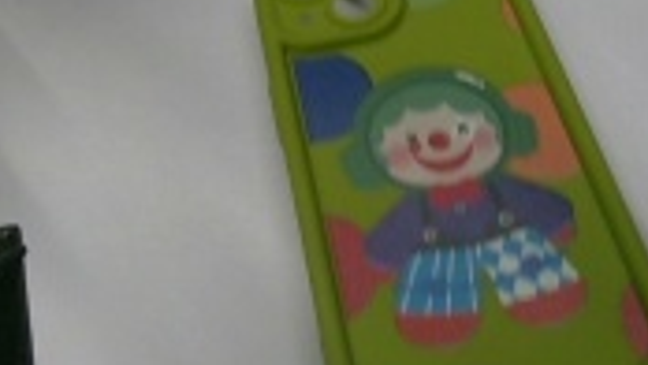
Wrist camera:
measured depth of the spot at (392,337) = 6.8 inches
the case near (452,184) vs the spot at (13,46) farther = the spot at (13,46)
the spot at (188,9)/the spot at (270,225) farther from lens = the spot at (188,9)
